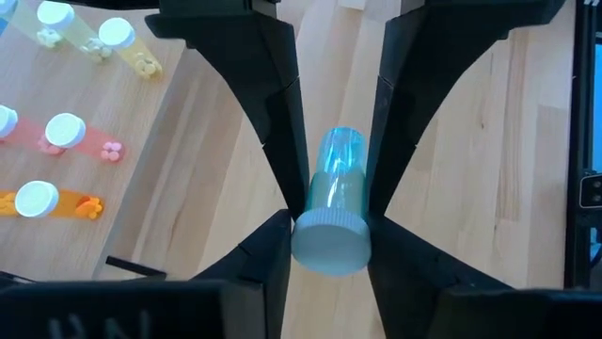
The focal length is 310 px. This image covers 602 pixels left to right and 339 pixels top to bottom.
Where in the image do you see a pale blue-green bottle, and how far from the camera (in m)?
(334, 201), 0.104 m

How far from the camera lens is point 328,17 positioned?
1.641 feet

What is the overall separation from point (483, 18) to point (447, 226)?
394 millimetres

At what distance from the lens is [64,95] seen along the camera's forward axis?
308 mm

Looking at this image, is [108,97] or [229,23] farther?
[108,97]

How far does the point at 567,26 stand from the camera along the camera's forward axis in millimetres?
489

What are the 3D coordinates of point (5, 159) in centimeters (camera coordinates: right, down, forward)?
(-28.9, -1.3, 29.3)

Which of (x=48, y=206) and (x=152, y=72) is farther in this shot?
(x=152, y=72)

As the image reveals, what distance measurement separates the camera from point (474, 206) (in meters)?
0.42

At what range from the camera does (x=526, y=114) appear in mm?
450

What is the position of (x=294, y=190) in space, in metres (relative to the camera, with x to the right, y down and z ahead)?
(-0.003, 0.006, 0.110)

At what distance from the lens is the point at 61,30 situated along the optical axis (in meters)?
0.27

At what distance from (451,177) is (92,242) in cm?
43.3

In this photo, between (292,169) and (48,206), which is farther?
(48,206)

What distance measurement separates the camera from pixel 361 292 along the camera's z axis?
39.8 centimetres

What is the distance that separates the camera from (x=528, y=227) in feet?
1.35

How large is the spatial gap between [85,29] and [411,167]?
41.0 cm

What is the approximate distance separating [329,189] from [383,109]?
33 millimetres
